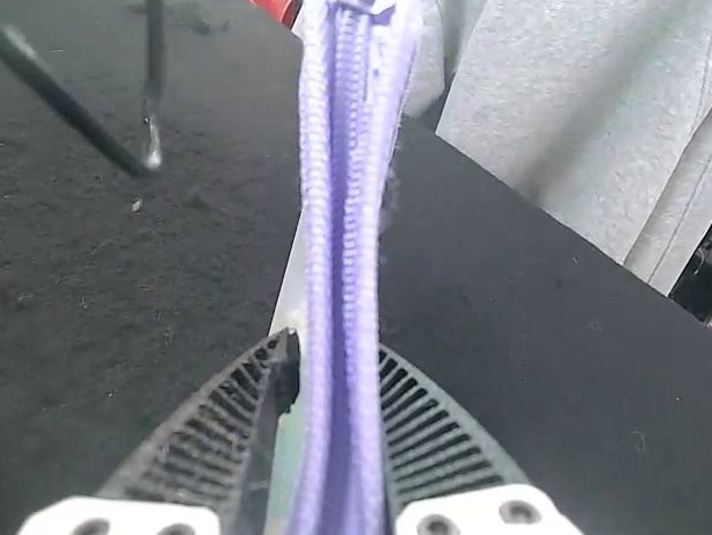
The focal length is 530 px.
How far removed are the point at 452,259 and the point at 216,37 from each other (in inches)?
13.97

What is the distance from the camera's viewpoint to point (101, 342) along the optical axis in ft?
0.905

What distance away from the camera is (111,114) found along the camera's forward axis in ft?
1.349

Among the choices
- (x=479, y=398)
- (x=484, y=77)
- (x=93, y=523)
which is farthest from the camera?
(x=484, y=77)

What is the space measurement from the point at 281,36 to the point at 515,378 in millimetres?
461

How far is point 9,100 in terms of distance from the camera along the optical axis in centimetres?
39.0

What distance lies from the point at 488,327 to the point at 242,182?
0.210 meters

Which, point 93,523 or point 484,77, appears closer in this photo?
point 93,523

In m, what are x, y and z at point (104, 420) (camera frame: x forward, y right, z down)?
(0.248, -0.119, 0.072)

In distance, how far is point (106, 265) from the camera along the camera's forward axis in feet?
1.021

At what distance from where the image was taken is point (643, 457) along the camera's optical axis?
31.8 centimetres

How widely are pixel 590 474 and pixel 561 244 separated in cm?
20.9

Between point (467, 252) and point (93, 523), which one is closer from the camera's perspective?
point (93, 523)

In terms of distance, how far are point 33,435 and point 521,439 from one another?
251 millimetres

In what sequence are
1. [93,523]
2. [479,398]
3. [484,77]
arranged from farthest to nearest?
[484,77] > [479,398] > [93,523]

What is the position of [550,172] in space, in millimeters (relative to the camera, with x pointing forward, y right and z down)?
(613, 228, -112)

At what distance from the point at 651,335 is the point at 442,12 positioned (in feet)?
1.419

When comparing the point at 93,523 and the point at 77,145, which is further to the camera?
the point at 77,145

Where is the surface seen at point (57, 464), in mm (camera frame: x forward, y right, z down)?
(230, -131, 86)

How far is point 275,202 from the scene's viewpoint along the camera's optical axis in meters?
0.391

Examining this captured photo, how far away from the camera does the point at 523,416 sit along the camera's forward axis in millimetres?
316

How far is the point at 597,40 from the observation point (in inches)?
21.05

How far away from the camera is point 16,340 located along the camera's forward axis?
0.264 meters
